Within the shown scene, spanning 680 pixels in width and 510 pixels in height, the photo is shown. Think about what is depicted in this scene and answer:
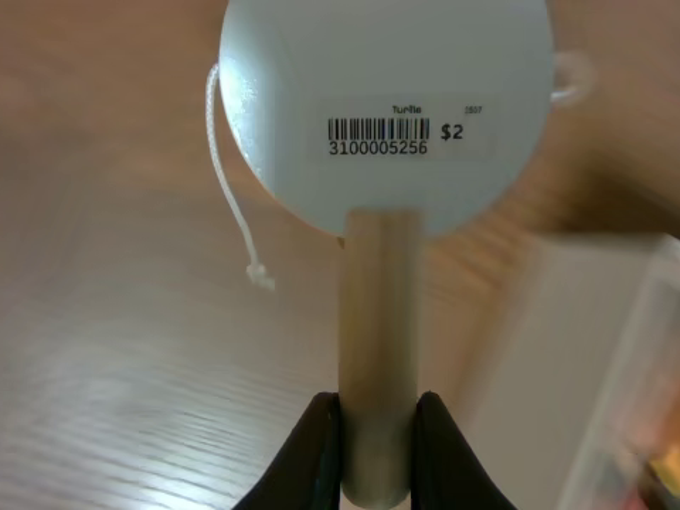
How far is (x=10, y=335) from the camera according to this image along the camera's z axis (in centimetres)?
22.1

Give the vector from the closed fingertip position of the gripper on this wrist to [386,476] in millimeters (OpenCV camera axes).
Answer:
(3, 6, -14)

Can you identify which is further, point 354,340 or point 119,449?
point 119,449

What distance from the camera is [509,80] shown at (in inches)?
2.57

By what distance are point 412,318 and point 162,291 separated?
186 mm

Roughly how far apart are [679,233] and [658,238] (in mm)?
20

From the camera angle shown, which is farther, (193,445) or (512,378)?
(512,378)

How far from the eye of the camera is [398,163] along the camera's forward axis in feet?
0.228

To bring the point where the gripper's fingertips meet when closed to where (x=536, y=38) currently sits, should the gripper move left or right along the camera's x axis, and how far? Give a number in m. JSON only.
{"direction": "right", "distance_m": 0.023}

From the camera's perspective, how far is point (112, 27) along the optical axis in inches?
8.82

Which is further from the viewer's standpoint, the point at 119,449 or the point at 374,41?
the point at 119,449

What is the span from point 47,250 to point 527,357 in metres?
0.262

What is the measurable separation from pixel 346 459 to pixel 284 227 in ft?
0.568

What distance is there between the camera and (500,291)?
27.6 cm

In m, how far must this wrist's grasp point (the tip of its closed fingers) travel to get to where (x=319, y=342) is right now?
0.159

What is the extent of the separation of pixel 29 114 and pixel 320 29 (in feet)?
0.690

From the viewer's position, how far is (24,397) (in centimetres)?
22.4

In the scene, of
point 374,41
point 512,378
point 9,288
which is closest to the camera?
point 374,41

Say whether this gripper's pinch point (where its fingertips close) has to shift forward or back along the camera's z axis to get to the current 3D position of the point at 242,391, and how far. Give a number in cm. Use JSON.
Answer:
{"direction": "forward", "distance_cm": 15.1}

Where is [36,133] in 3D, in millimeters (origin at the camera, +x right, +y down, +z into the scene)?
(-139, -56, 219)

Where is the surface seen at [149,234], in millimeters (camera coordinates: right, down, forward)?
(-93, -10, 232)

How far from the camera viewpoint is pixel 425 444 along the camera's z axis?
7.1cm

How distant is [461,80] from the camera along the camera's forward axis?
65 millimetres

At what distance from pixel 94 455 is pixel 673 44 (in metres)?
0.426

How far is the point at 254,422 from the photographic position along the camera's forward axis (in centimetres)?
24.7

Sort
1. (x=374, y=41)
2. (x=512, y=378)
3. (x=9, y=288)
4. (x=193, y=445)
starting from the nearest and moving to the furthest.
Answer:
1. (x=374, y=41)
2. (x=9, y=288)
3. (x=193, y=445)
4. (x=512, y=378)

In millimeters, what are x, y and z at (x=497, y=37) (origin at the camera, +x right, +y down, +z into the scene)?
(22, -31, 64)
